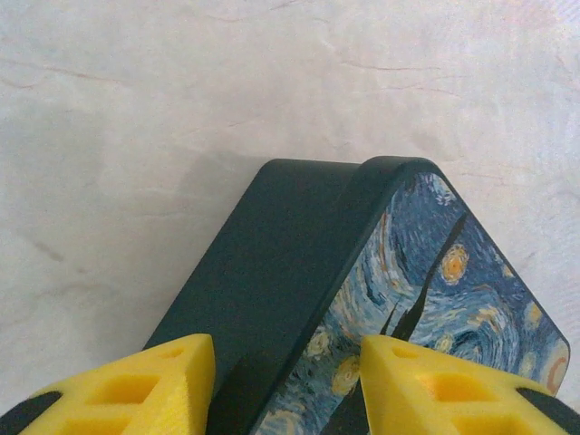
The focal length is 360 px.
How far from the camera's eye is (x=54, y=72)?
0.109m

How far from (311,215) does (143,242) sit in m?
0.068

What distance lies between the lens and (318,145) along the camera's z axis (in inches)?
6.56

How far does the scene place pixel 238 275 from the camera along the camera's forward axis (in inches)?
4.41

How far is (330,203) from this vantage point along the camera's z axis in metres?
0.099

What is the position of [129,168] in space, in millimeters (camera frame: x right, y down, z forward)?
(-55, -18, 125)

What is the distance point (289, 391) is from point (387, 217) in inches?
1.80

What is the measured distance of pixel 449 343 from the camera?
0.107 meters

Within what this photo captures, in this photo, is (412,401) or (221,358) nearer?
(412,401)

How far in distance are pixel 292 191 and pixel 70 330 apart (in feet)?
0.302

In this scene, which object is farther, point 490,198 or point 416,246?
point 490,198

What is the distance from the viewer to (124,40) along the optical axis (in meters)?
0.117

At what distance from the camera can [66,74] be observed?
0.363ft

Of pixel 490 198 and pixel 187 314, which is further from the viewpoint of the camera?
pixel 490 198

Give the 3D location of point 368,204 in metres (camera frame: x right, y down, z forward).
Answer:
(0.020, -0.003, 0.087)

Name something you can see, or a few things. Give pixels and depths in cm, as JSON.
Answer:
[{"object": "starry tin", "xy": [299, 273], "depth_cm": 9.1}]

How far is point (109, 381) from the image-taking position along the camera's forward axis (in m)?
0.069
